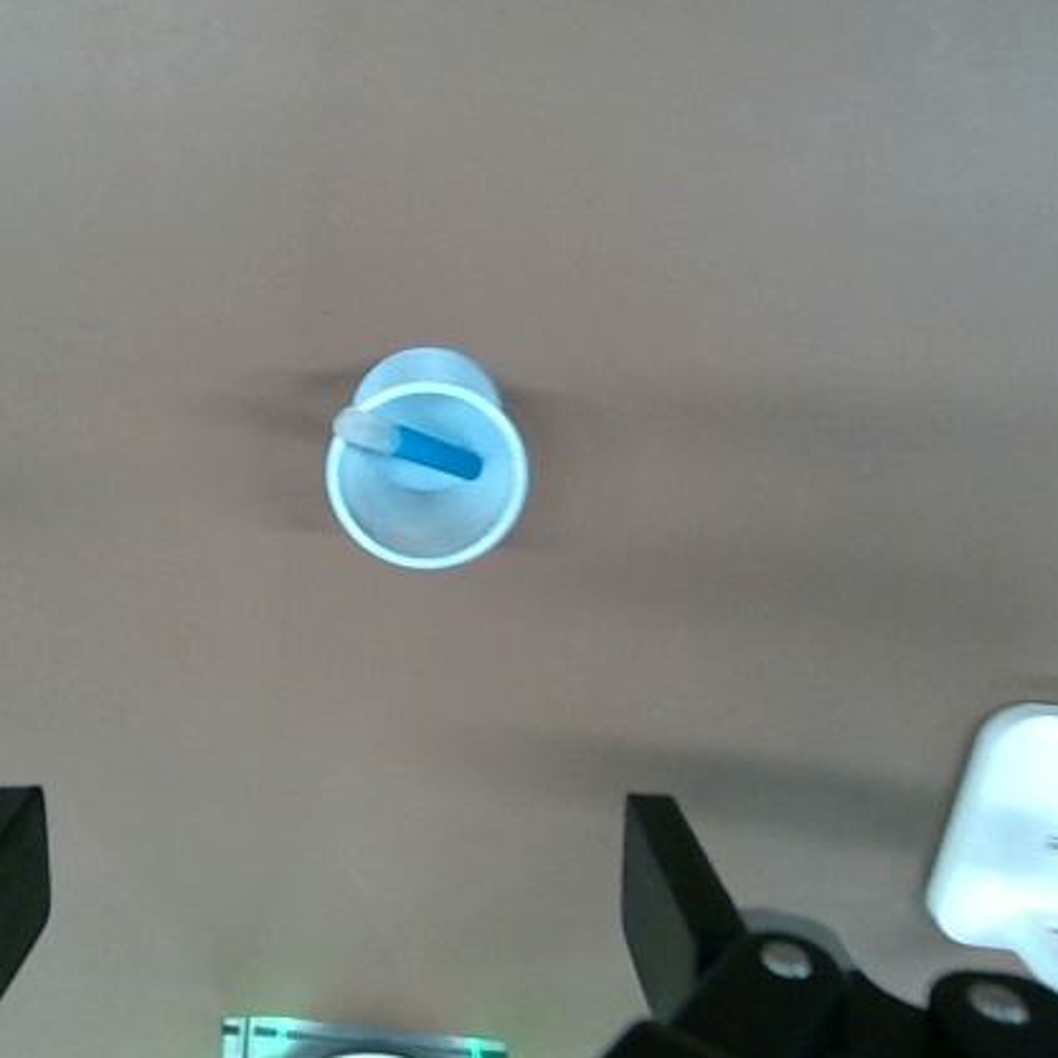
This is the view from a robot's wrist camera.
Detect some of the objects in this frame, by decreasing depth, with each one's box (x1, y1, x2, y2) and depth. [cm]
1. light blue cup: [325, 348, 528, 568], 51.4 cm
2. blue marker: [332, 408, 482, 482], 44.6 cm

